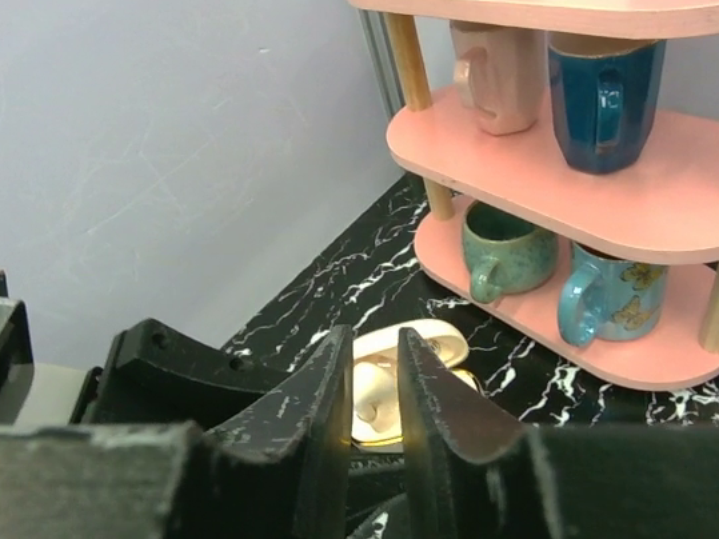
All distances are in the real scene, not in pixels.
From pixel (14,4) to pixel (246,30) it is 24.2 cm.
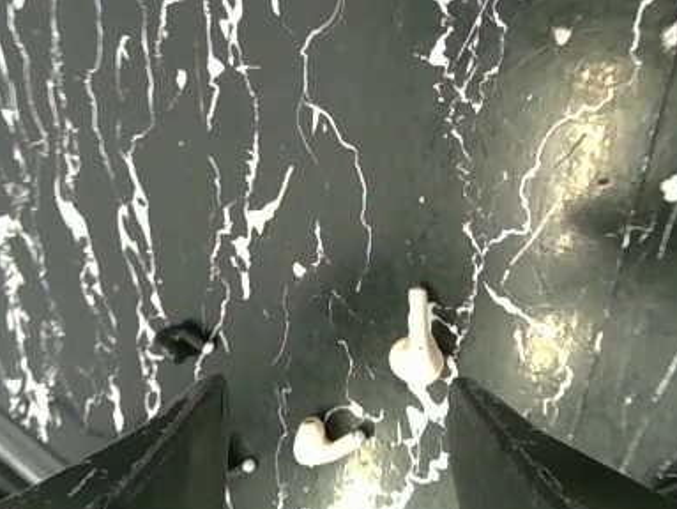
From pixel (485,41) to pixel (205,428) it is 13.2 cm.
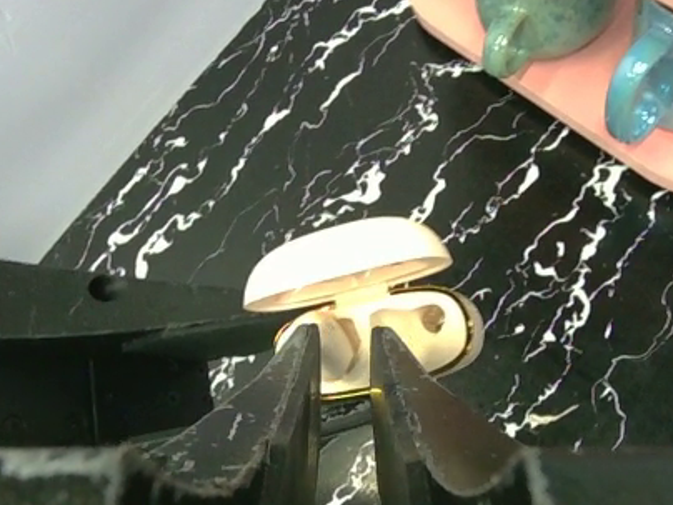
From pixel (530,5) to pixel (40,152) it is 46.1 cm.
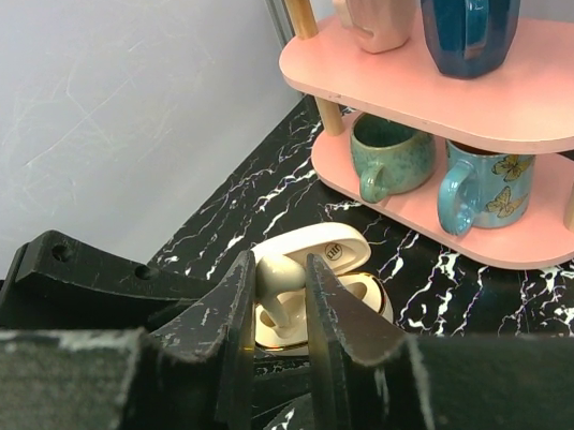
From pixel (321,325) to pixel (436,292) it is 42.2 cm.
